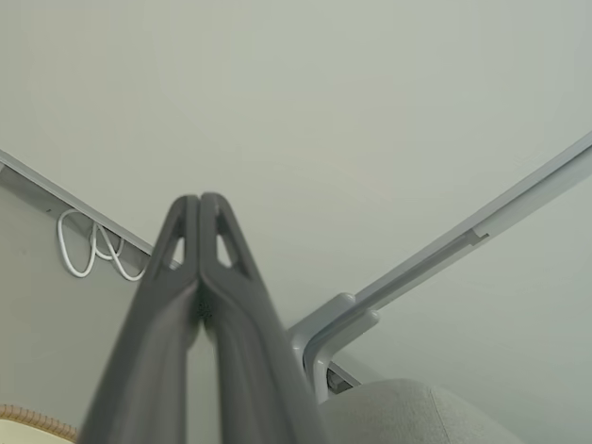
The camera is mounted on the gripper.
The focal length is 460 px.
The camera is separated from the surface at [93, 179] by 28.9 in.
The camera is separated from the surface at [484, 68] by 28.4 in.
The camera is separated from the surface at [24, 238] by 27.9 in.
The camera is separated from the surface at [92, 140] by 27.2 in.
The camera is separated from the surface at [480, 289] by 39.9 in.
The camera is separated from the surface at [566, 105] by 30.7 in.
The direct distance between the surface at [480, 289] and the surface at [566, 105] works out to 15.7 in.
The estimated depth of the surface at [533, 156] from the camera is 32.8 in.
